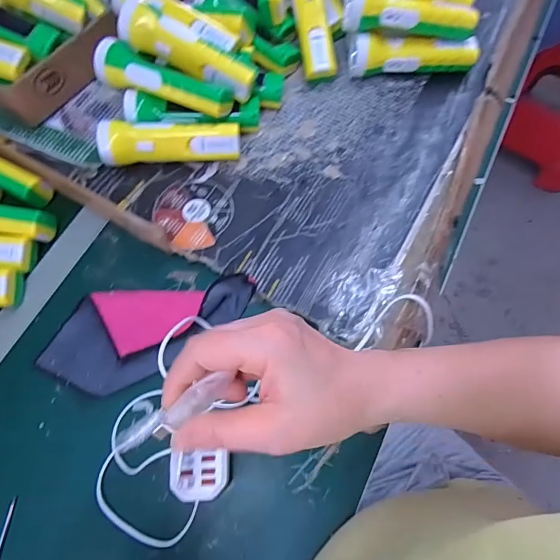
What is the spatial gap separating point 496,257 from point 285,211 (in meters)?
1.05

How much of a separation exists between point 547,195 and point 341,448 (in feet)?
4.15

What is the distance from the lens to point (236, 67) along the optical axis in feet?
1.55

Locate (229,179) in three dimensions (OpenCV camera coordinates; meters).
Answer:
(-0.065, -0.128, 0.502)

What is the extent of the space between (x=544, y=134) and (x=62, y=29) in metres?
1.27

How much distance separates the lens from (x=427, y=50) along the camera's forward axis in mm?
534

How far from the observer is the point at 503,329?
3.787 feet

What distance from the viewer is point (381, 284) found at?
17.15 inches

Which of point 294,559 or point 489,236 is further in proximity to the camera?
point 489,236

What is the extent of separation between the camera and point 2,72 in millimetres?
476

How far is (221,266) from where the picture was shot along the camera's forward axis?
17.83 inches

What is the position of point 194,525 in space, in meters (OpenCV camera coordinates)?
(-0.079, 0.227, 0.367)

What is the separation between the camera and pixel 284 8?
552 millimetres

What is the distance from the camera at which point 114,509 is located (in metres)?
0.37

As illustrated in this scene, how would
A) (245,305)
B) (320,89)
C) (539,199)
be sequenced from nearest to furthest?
(245,305), (320,89), (539,199)

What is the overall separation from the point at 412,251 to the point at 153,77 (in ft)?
1.21

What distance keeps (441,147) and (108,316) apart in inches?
17.72

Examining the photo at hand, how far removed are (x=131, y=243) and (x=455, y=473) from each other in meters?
0.45

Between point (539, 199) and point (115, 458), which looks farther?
point (539, 199)

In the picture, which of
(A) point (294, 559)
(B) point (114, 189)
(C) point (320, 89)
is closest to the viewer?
(A) point (294, 559)

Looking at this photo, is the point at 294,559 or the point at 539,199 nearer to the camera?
the point at 294,559

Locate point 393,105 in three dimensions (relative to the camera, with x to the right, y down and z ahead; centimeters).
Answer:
(15.5, -23.9, 54.1)

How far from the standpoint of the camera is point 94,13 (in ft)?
1.72
